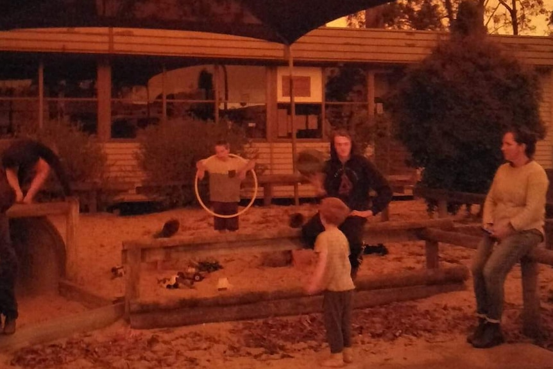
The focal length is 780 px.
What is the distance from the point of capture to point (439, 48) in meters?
12.8

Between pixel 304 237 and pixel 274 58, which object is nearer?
pixel 304 237

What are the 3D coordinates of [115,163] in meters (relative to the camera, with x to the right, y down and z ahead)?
(-3.64, -0.48, 17.58)

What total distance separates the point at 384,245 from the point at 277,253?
73.7 inches

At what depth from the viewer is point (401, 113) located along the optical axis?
1296cm

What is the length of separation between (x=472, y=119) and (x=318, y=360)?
24.4 feet

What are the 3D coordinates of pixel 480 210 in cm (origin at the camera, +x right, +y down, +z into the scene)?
(347, 44, 1321)

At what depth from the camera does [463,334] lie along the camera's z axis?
21.4 ft

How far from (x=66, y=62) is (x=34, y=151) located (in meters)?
11.9

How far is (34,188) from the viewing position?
7215 millimetres

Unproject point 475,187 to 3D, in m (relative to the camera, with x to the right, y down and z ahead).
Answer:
(3.26, 0.04, 12.80)

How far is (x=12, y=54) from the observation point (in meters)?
17.1

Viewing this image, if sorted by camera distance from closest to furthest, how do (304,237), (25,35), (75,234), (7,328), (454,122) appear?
(7,328) < (304,237) < (75,234) < (454,122) < (25,35)

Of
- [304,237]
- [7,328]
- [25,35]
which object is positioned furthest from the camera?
[25,35]

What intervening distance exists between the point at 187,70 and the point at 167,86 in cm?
66

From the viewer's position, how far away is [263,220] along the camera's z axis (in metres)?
13.7

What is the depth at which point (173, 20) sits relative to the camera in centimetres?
926

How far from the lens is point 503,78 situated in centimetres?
1246

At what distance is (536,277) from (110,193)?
10321 millimetres

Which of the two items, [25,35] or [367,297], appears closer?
[367,297]

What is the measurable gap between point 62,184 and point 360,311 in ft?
9.96

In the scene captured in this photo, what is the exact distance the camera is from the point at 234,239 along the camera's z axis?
277 inches

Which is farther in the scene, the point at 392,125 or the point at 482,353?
the point at 392,125
